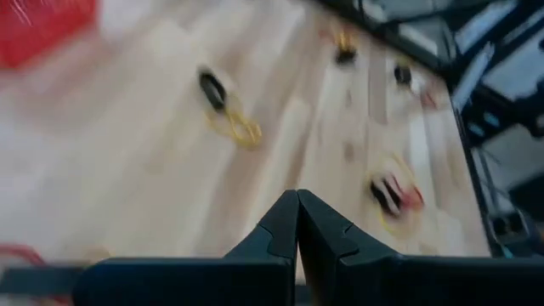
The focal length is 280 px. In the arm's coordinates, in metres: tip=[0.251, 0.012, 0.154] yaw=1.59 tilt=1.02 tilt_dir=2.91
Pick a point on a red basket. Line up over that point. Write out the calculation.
Red basket: pixel (38, 21)
Where the gripper would land: (213, 283)
Gap right in the picture ~ -0.203 m
Gap up in the picture ~ 0.205 m
Picture right, in the arm's axes = (cos(yaw), sin(yaw)) = (cos(1.59), sin(1.59)) = (-0.019, 1.000)
Picture up, in the arm's axes = (-sin(yaw), cos(yaw)) = (-1.000, -0.019)
Move = gap right * picture right + gap up * picture up = -0.203 * (-0.019, 1.000) + 0.205 * (-1.000, -0.019) = (-0.201, -0.207) m
Target = tip + move = (0.251, 0.012) + (-0.201, -0.207) = (0.050, -0.195) m
Length of the move = sqrt((-0.201)**2 + (-0.207)**2) = 0.289 m
Lined up already (within 0.02 m)? 0.289 >= 0.02, so no
